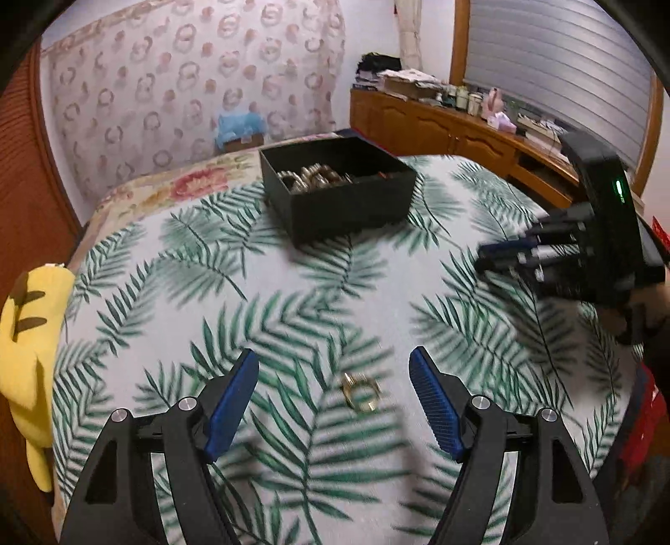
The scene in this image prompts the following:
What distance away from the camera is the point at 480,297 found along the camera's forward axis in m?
0.196

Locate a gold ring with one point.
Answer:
[360,392]

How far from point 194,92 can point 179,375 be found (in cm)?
201.7

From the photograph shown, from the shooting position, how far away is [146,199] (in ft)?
2.799

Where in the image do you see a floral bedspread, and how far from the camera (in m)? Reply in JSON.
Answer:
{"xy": [176, 185], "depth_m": 0.935}

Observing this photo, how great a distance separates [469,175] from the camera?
36.8 centimetres

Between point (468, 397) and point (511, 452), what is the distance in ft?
0.329

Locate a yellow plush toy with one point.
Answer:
(29, 356)

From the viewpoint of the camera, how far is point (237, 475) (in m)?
0.107

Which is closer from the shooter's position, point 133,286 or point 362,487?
point 362,487

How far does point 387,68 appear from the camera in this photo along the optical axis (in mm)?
1482

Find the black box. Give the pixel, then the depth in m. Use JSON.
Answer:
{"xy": [335, 189], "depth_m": 0.197}

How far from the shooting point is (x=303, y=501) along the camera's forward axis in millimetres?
101

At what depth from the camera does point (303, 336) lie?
0.171 meters

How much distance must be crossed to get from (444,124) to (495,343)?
5.097ft

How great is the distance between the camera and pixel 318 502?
0.100m

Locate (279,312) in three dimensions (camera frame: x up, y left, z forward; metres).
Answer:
(-0.020, 0.040, 0.183)

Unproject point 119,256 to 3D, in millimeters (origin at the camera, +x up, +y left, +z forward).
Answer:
(34, 252, 222)

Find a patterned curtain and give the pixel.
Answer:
[189, 76]

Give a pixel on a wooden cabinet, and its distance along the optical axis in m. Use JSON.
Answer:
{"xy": [440, 126], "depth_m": 1.250}

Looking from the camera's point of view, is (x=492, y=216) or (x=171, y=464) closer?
(x=171, y=464)

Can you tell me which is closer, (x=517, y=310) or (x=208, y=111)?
(x=517, y=310)

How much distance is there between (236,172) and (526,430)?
118.4 cm
